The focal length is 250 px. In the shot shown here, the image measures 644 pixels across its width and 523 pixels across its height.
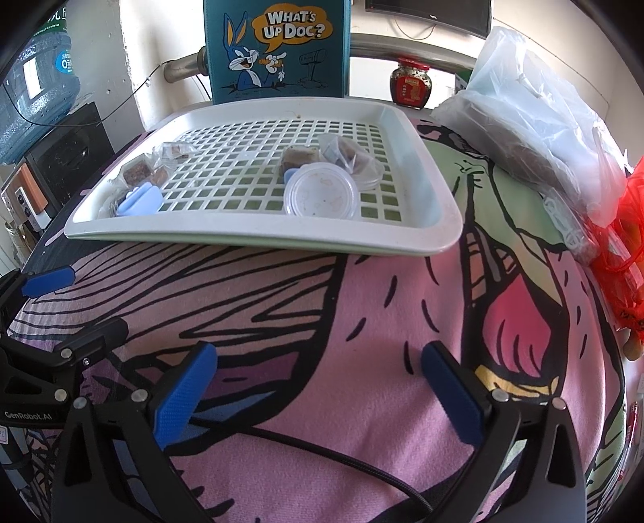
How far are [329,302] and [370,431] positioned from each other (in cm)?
6.9

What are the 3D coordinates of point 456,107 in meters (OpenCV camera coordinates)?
(0.199, -0.238, 0.257)

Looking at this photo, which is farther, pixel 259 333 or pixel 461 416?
pixel 259 333

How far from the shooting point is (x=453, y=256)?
14.7 cm

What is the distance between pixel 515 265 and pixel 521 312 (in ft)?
0.136

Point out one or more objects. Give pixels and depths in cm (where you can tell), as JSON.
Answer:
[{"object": "light blue clip", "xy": [141, 201], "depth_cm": 15.4}, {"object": "teal cartoon-rabbit box", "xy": [278, 48]}, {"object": "water bottle", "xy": [36, 93]}, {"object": "red-lidded jar", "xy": [411, 83], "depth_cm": 33.5}, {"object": "white slotted tray", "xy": [439, 225], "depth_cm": 11.5}, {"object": "clear round lidded cup", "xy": [322, 195]}]

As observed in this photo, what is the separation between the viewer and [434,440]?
0.083 meters

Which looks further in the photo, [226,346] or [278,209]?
[278,209]

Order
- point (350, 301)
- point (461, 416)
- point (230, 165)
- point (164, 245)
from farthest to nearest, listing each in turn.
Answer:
point (230, 165)
point (164, 245)
point (350, 301)
point (461, 416)

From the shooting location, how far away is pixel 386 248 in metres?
0.109

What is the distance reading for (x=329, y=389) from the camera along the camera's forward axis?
4.05 inches

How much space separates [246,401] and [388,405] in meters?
0.065

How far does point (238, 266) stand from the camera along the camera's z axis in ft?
0.476

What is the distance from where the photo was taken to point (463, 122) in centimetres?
25.4

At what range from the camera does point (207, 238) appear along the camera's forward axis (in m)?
0.116

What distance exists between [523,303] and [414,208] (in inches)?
4.03

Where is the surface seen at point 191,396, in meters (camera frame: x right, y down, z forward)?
(-0.048, 0.047, 0.075)

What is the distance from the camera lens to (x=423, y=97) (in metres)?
0.352
